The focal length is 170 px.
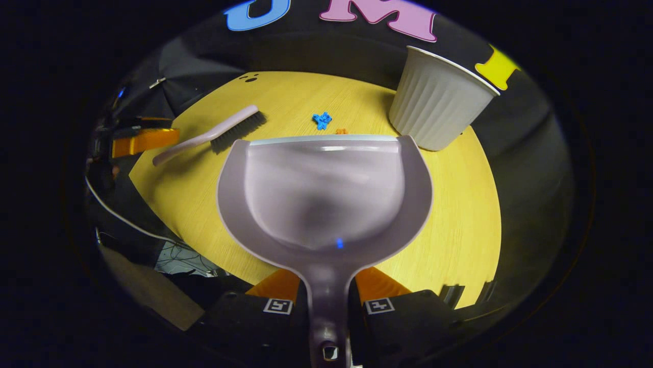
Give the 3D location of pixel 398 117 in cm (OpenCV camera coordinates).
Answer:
(16.1, -18.1, 31.5)

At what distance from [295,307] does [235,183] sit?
5.89 inches

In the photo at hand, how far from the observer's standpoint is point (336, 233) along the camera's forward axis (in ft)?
0.53

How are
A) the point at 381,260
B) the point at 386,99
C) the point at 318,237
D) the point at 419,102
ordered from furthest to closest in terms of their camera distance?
1. the point at 386,99
2. the point at 419,102
3. the point at 318,237
4. the point at 381,260

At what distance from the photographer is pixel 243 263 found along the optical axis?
19.3 cm

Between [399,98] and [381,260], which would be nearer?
[381,260]

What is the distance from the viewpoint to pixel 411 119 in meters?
0.28

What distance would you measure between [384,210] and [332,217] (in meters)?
0.06

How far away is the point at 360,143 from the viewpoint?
0.18 meters

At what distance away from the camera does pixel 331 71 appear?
19.23 inches

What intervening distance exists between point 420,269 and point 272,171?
0.27m

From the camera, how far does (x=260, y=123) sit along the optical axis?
334mm

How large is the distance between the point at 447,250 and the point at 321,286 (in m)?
0.24

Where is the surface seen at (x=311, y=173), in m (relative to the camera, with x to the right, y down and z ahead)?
(-0.018, -0.019, 0.182)

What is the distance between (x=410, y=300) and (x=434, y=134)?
340 millimetres

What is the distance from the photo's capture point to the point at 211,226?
215mm

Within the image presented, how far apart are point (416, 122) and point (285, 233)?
0.33 metres

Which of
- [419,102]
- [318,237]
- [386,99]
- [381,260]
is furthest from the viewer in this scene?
[386,99]

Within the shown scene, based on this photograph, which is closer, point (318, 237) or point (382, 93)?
point (318, 237)

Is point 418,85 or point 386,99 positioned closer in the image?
point 418,85

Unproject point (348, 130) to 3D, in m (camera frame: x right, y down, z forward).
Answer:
(0.045, -0.142, 0.331)

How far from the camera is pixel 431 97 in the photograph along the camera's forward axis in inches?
8.16

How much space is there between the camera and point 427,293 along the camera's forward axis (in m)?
0.06
